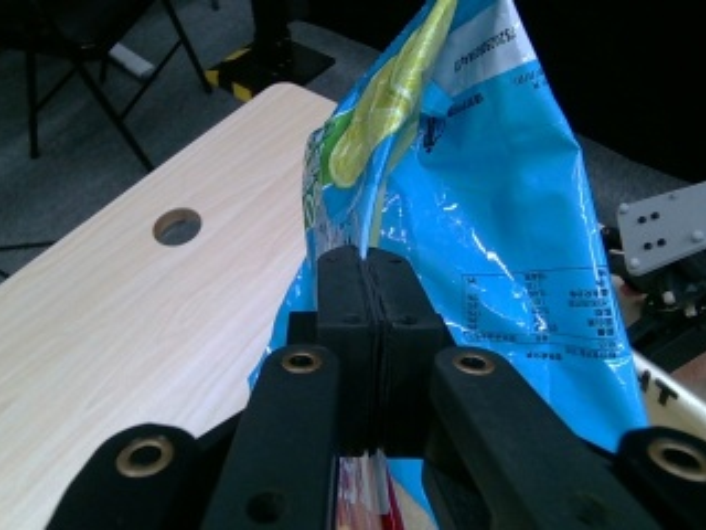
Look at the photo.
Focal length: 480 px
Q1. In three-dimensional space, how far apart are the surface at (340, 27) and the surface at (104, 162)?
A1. 94.8 centimeters

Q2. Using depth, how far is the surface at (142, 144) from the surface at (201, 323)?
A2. 128.4 centimeters

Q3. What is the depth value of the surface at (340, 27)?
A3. 172.4 centimeters

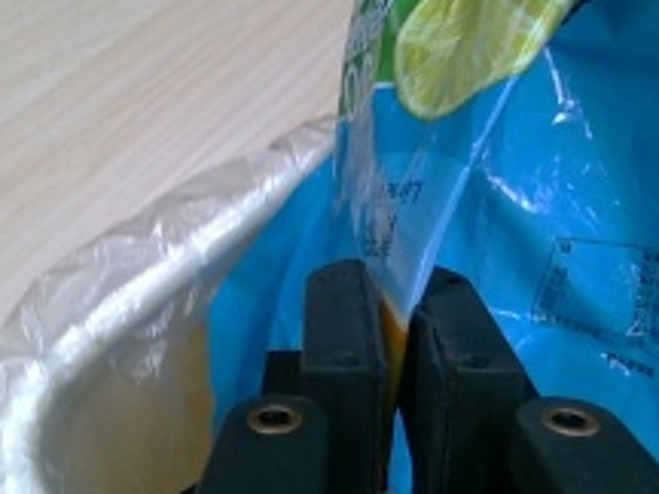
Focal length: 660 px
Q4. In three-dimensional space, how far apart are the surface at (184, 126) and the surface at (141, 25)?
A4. 9.6 centimeters

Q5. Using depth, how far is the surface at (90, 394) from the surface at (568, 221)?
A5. 11.2 centimeters

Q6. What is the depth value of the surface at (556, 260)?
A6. 15.3 centimeters

